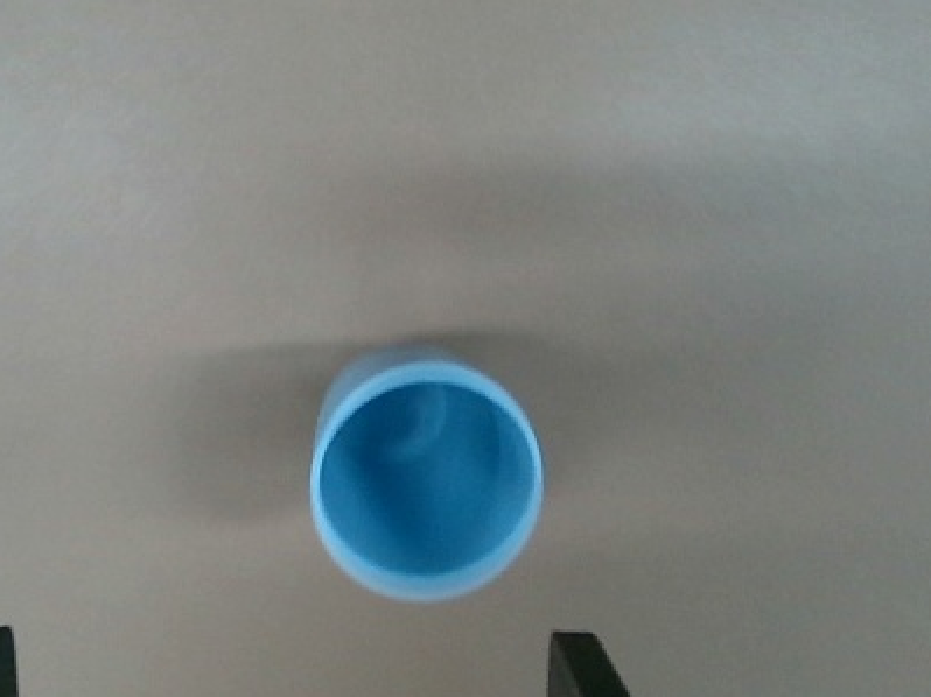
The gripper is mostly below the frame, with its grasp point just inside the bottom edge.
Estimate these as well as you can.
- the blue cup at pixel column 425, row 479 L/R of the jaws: Right.
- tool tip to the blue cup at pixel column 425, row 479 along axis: 218 millimeters.
